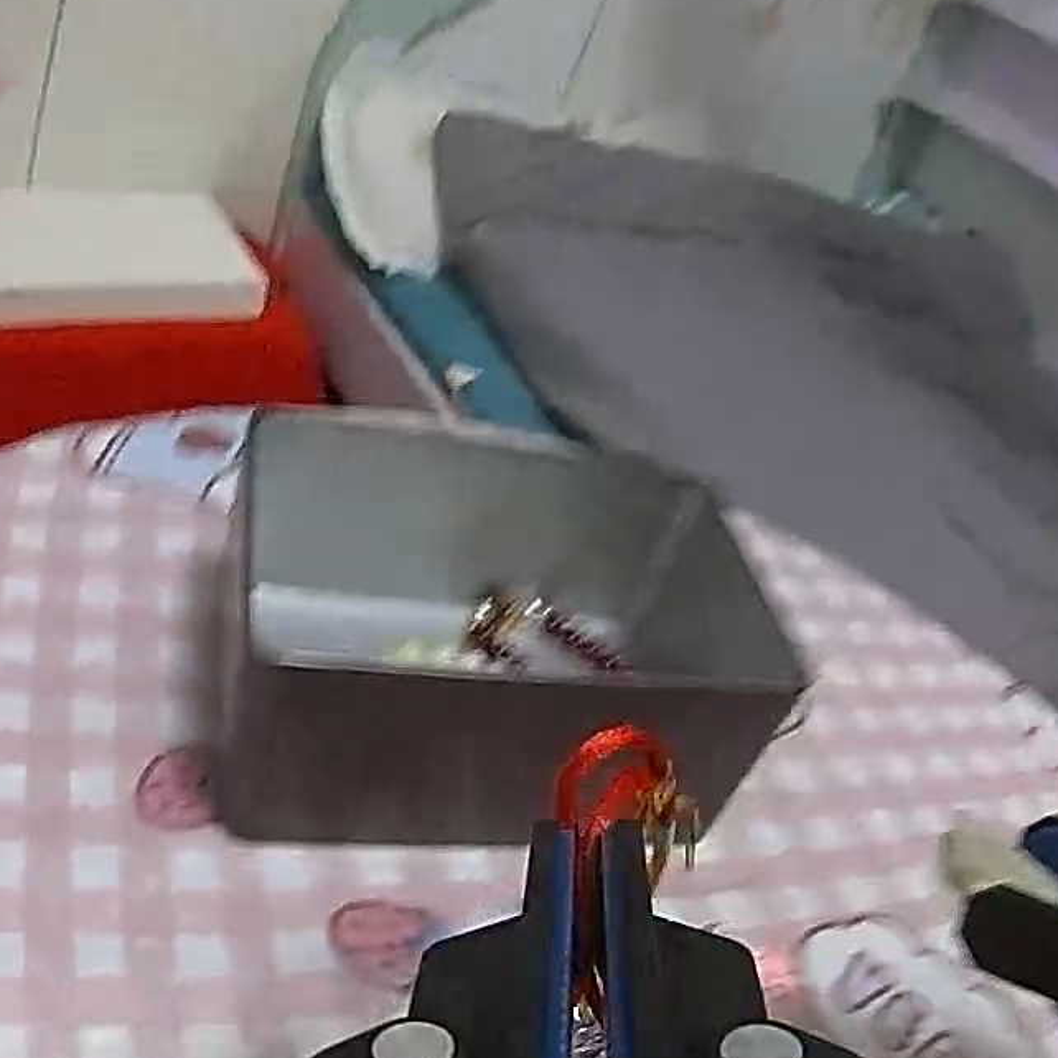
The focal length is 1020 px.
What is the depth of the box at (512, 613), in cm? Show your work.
Real size: about 11.5 cm
Opposite edges: (507, 842), (516, 435)
Size in pixels = sqrt((516 - 507)^2 + (842 - 435)^2) = 407 px
Distance = focal length * real size / size in pixels = 1020 * 11.5 / 407 = 28.8 cm
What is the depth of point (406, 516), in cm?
29.8
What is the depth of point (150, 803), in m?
0.23
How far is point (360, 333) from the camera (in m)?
1.17
